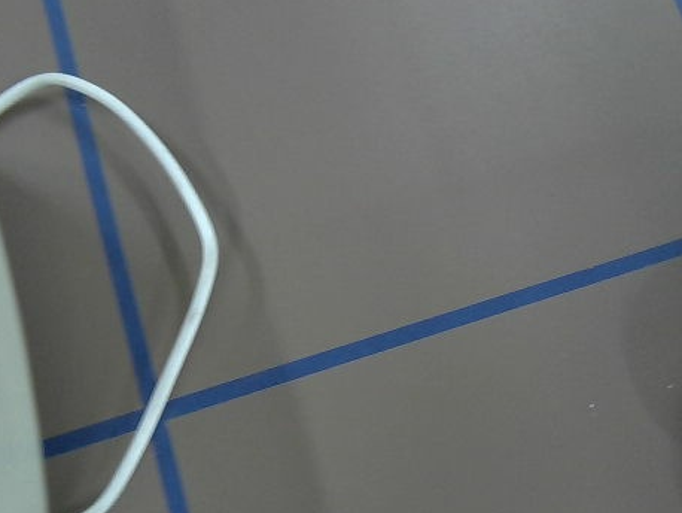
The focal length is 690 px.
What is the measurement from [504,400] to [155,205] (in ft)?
0.719

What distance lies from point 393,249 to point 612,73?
18.1 cm

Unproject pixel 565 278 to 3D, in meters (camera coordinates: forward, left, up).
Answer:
(0.399, -0.130, -0.013)

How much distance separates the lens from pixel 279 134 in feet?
1.292

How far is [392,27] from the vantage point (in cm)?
41.6

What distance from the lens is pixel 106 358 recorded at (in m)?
0.359

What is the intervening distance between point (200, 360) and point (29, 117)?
0.532 ft

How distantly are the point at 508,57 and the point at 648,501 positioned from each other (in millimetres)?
269

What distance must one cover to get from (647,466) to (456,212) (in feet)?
0.582

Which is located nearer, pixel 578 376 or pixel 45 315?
pixel 45 315

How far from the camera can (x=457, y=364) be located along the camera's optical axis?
38.2 cm

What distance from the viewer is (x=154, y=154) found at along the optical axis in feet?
1.254

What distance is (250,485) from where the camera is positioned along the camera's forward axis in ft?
1.169

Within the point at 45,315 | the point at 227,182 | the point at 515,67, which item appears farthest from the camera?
the point at 515,67

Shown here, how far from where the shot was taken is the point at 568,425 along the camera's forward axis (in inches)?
15.08

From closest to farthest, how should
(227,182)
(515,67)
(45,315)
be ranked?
(45,315)
(227,182)
(515,67)

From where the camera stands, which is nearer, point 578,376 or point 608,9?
point 578,376

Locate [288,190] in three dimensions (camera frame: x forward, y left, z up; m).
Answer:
(0.388, 0.030, 0.037)

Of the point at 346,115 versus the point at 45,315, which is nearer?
the point at 45,315

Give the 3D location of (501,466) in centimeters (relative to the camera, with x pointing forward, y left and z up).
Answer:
(37.4, -8.7, -11.4)

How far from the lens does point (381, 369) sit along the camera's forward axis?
0.376 meters

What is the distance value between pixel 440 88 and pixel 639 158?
130 millimetres

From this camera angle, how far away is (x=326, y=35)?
41.0 centimetres
